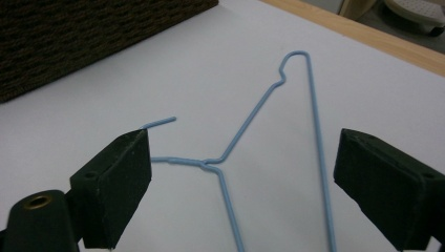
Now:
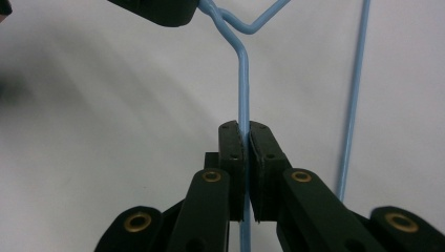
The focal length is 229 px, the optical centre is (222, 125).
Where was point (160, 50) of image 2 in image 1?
[169, 142]
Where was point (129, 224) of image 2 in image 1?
on the gripper
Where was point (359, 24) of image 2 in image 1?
[314, 120]
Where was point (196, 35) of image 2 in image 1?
[197, 129]
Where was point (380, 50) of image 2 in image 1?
[331, 139]
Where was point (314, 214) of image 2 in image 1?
on the gripper
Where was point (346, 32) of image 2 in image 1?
[306, 126]
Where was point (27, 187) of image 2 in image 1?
out of view
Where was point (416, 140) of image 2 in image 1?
hidden
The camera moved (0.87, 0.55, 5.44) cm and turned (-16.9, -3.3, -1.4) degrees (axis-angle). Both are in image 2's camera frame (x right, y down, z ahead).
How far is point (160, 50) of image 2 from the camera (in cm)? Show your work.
Same point in image 1: (169, 142)
Lens distortion: small
Without the rotation = (169, 142) rotated by (16.9, 3.3, 1.4) degrees = (182, 73)
Disparity in y = 73 - 50 = 23 px
Pixels from centre = 73 - 125 = -52 px
Depth = (focal length × move down - pixels from centre × move ahead) / disparity = (229 × 0.55 - (-52) × 5.44) / 23 = (125.95 - (-282.88)) / 23 = 408.83 / 23 = 17.8 cm
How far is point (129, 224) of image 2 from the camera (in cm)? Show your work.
Same point in image 1: it moves with the camera, so can't triangulate
Estimated depth ≈ 5.4 cm
